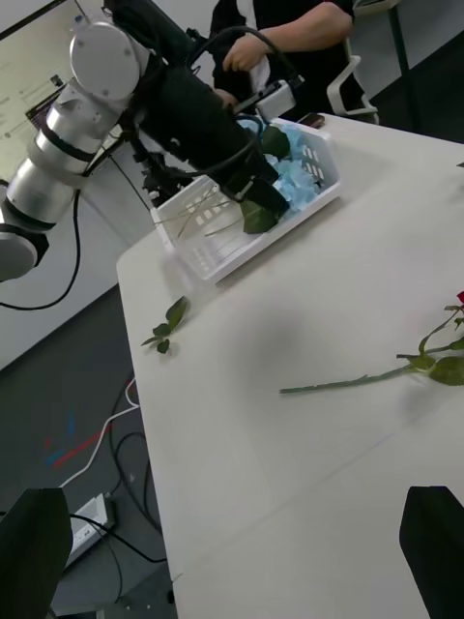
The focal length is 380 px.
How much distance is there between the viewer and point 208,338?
0.677m

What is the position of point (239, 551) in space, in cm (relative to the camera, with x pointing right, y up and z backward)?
(1.4, -26.8, -41.8)

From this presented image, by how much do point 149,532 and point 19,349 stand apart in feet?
6.166

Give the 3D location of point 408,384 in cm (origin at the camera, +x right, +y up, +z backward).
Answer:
(21.1, -8.6, -44.0)

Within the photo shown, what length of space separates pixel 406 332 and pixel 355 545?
0.840ft

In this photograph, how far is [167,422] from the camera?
0.599 m

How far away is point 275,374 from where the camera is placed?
0.550 metres

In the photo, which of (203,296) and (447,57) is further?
(447,57)

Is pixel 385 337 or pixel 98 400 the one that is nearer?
pixel 385 337

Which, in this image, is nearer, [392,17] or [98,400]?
[392,17]

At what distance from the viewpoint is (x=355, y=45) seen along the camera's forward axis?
2354 millimetres

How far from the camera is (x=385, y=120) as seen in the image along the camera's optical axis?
2.378m

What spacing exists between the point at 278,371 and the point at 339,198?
39.7 centimetres

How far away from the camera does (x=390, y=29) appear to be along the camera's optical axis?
2.350m

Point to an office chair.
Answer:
(352,82)

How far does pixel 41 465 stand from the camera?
1913 millimetres

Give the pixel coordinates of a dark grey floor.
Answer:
[68, 426]

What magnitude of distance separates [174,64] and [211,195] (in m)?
0.514

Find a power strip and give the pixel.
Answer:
(86, 517)

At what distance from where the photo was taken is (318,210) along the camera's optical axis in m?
0.760
